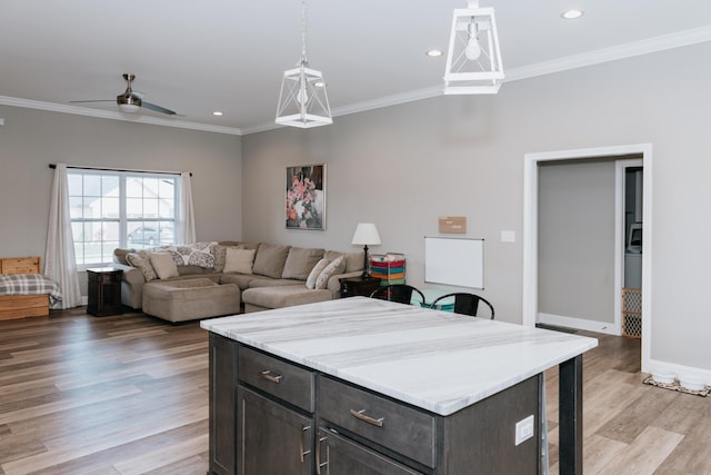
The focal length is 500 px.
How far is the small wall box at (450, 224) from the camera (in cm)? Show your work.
Endpoints: (438, 225), (466, 225)
Real size ≈ 32.3 cm
Apparent size = 466 − 438 = 28 px
Distance = focal length × real size ÷ apparent size = 500 × 32.3 ÷ 28 = 576.8 cm
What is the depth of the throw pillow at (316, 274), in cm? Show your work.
Endpoints: (324, 258), (307, 288)
Real size ≈ 43.2 cm
Apparent size = √((324 − 307)² + (288 − 258)²) = 34 px
Distance = focal length × real size ÷ apparent size = 500 × 43.2 ÷ 34 = 635.3 cm
